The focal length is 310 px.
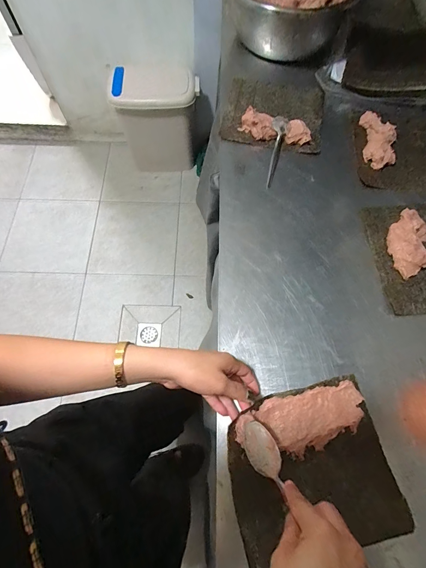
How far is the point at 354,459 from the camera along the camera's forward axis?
39.8 cm

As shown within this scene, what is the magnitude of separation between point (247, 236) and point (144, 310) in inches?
36.45

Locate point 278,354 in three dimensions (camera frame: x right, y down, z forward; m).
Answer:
(0.097, 0.105, 0.452)

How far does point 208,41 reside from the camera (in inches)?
46.88

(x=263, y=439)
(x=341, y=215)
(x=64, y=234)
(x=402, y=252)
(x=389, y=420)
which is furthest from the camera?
(x=64, y=234)

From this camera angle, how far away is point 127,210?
1.558 metres

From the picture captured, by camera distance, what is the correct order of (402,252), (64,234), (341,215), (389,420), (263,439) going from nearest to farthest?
(263,439), (389,420), (402,252), (341,215), (64,234)

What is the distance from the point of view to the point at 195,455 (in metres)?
1.101

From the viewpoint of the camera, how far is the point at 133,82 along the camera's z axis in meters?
1.423

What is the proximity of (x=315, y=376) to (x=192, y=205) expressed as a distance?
1.221 m

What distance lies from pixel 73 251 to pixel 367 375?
1.396 metres

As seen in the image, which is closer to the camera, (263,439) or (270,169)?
(263,439)

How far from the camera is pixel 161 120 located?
1454 millimetres

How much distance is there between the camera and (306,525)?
23.8 cm

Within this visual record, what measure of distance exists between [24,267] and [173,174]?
2.786ft

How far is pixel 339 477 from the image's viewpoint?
388 millimetres

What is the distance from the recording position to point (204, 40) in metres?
1.190

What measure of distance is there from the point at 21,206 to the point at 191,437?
4.575ft

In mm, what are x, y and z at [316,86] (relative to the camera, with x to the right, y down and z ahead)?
(221, -422, 641)

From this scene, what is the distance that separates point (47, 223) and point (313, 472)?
1.610 meters

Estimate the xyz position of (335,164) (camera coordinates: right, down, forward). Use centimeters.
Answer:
(23.7, -23.1, 57.9)

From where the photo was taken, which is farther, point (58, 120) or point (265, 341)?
point (58, 120)

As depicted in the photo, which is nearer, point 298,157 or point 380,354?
point 380,354
